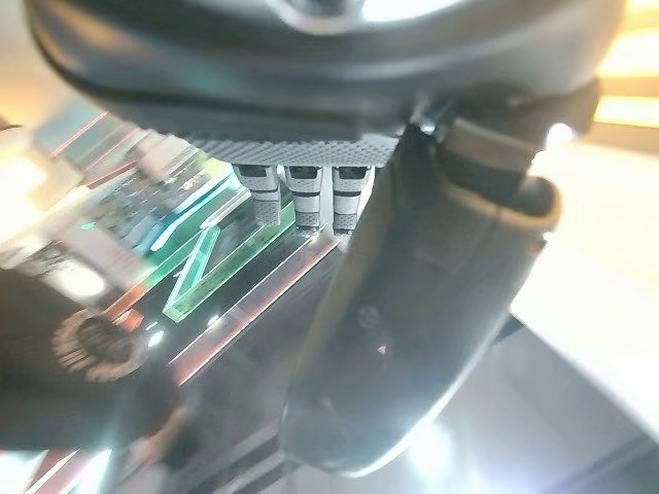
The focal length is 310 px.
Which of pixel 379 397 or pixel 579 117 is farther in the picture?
pixel 379 397

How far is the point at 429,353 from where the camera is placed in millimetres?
65

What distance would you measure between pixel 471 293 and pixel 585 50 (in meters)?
0.042

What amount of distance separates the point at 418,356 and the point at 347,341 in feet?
0.050

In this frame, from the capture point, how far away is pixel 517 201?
0.054 meters

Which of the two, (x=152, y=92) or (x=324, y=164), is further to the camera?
(x=324, y=164)

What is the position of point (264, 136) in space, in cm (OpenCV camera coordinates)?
(-1.7, -2.6, 6.6)

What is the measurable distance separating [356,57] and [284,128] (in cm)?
2.1

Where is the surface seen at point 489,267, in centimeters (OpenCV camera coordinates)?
(2.6, 0.1, 5.7)

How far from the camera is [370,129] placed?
62 millimetres

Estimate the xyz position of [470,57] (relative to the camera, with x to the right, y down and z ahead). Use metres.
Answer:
(0.018, -0.029, 0.045)

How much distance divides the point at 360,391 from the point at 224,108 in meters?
0.065

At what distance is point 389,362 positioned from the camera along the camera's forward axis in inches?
2.66

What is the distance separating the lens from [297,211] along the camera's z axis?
153 millimetres

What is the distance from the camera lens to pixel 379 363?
68mm

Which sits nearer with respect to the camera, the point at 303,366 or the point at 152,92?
the point at 152,92

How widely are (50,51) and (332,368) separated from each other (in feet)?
0.247

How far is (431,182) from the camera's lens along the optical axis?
5.4 centimetres

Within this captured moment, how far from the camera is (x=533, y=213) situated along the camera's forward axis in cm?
5.4

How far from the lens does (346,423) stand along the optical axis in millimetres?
75

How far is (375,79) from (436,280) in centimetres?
3.6
